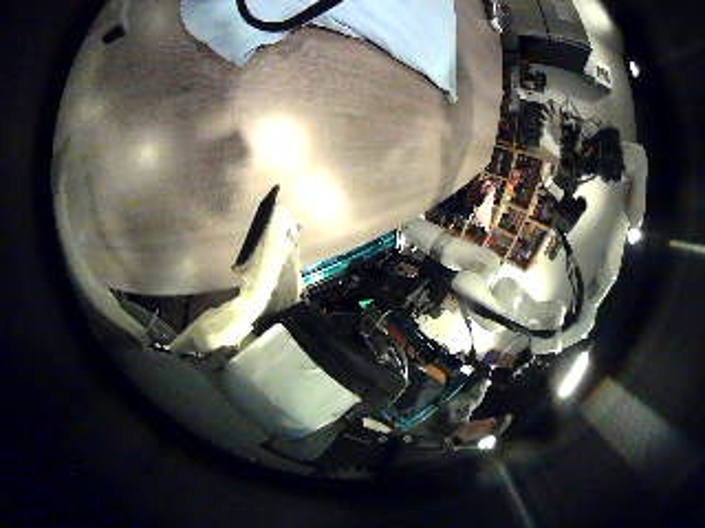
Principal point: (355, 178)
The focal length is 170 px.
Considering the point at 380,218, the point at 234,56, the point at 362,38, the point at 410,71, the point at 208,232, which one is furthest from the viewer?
the point at 380,218

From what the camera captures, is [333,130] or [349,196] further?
[349,196]

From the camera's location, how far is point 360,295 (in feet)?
1.53

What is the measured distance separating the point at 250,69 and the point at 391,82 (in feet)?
0.64

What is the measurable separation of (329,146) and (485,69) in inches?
25.75

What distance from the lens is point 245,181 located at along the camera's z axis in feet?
0.54

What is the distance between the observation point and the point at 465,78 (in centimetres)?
35.4

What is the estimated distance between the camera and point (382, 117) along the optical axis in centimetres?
24.4

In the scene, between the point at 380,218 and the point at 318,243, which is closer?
the point at 318,243

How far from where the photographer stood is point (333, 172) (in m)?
0.23

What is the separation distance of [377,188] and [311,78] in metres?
0.20

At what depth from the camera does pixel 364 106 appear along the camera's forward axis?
22.2 cm

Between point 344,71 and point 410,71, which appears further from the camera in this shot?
point 410,71

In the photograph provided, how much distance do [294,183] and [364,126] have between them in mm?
125

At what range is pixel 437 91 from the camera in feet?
0.99

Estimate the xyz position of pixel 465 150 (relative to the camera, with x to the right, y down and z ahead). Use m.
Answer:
(0.348, -0.086, 0.461)

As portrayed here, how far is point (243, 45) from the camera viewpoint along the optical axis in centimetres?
10.3

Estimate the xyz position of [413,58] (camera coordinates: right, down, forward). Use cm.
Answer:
(9.7, -20.1, 23.1)

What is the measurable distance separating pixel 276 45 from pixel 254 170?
0.461 ft

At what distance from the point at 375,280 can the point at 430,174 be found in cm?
35.0

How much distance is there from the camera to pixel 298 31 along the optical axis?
14.1 centimetres

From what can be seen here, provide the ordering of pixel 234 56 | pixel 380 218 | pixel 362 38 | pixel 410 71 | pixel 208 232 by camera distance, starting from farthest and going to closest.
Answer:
pixel 380 218
pixel 410 71
pixel 362 38
pixel 208 232
pixel 234 56

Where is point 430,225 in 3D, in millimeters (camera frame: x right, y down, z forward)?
(238, 150, 488)
